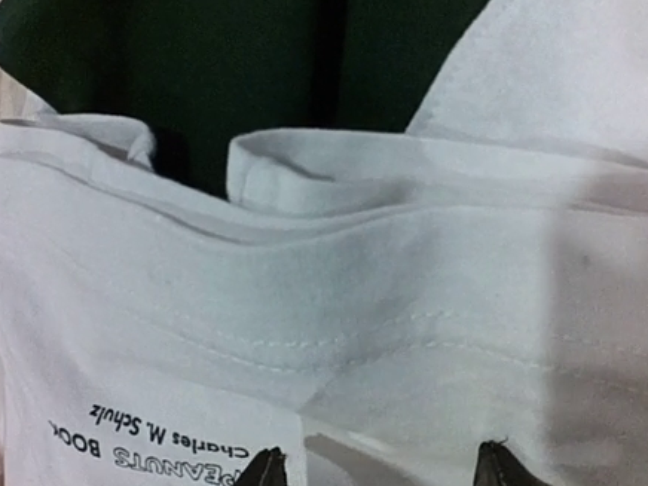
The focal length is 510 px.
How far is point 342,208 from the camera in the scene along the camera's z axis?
0.107m

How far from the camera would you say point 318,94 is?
11.4 centimetres

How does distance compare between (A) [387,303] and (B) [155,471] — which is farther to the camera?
(B) [155,471]

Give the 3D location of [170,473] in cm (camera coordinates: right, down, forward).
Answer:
(-4.6, 6.7, 13.4)

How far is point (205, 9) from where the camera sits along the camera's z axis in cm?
12.3

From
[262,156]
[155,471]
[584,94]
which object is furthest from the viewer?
[155,471]

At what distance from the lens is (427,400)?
10.2 cm

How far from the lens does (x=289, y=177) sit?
111 mm

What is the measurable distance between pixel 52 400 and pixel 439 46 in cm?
16.5

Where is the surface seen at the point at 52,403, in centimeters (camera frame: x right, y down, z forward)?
(-9.6, 5.7, 15.7)

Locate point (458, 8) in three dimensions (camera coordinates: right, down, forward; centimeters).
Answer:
(2.8, -5.0, 9.7)

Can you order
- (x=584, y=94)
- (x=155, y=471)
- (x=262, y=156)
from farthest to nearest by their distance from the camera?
(x=155, y=471)
(x=262, y=156)
(x=584, y=94)

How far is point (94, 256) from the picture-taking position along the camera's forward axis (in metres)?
0.144

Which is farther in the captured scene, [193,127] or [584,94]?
[193,127]

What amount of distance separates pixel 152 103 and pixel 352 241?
0.249 ft

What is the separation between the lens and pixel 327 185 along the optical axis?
107 millimetres

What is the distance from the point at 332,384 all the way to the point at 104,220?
82 millimetres

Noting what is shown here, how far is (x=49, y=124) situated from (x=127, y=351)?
0.079 metres

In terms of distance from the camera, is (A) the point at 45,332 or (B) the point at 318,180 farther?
(A) the point at 45,332

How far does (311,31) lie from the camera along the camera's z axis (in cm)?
11.0

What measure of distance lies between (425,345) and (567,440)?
1.40 inches

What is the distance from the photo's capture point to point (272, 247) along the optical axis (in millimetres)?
111
